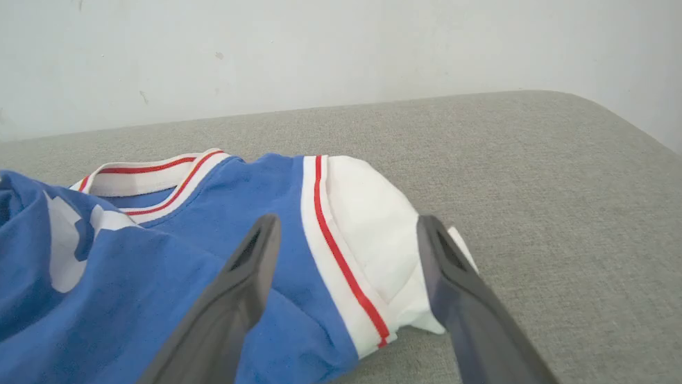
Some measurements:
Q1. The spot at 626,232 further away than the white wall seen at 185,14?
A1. nope

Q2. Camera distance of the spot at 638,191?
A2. 24.3 cm

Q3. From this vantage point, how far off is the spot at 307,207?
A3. 21.9 cm

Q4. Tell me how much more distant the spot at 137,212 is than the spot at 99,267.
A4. 8.5 cm

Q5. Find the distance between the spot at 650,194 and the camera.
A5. 24.0 cm

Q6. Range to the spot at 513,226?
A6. 21.7 cm

